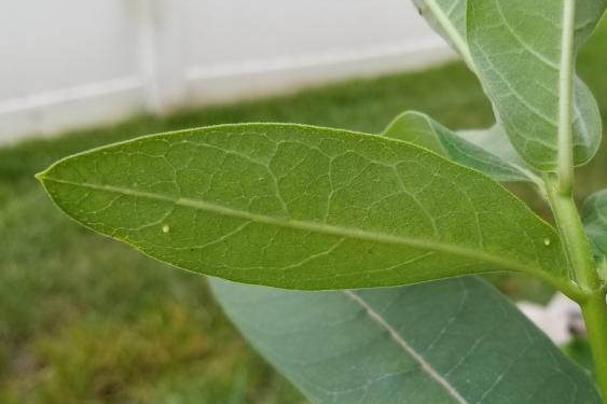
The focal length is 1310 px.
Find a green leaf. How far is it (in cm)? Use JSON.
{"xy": [303, 206], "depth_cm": 21.3}
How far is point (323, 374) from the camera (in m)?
0.308
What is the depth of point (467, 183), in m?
0.219
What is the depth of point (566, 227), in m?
0.233
